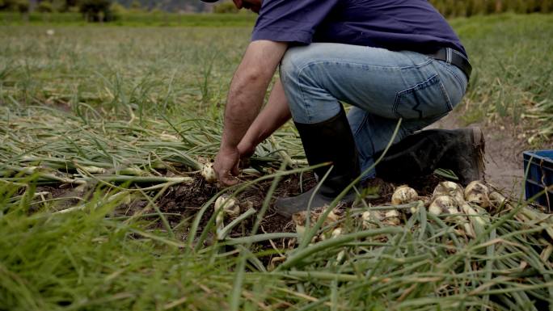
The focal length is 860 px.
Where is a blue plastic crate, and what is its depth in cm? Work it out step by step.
Pixel: (539, 176)
Edge pixels: (536, 151), (549, 211)
Size in the image = √((549 − 536)² + (211 − 151)²) = 61 px
True size ≈ 19.7 cm
Depth = focal length × true size ÷ size in the image = 860 × 19.7 ÷ 61 = 277.7 cm
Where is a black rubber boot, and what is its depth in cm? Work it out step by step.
Pixel: (436, 155)
Edge pixels: (377, 165), (483, 149)
Size in the image = √((483 − 377)² + (165 − 149)²) = 107 px
True size ≈ 36.5 cm
Depth = focal length × true size ÷ size in the image = 860 × 36.5 ÷ 107 = 293.4 cm
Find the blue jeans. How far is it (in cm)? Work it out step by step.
Pixel: (369, 91)
Edge pixels: (280, 80), (460, 101)
Size in the image = √((460 − 280)² + (101 − 80)²) = 181 px
True size ≈ 55.9 cm
Depth = focal length × true size ÷ size in the image = 860 × 55.9 ÷ 181 = 265.6 cm
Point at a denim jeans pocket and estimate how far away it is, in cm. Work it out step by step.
Pixel: (423, 100)
Edge pixels: (393, 108), (446, 94)
Size in the image = √((446 − 393)² + (108 − 94)²) = 55 px
True size ≈ 17.5 cm
Depth = focal length × true size ÷ size in the image = 860 × 17.5 ÷ 55 = 273.6 cm
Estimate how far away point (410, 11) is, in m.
2.697
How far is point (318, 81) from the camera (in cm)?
263.7
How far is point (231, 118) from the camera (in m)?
2.611
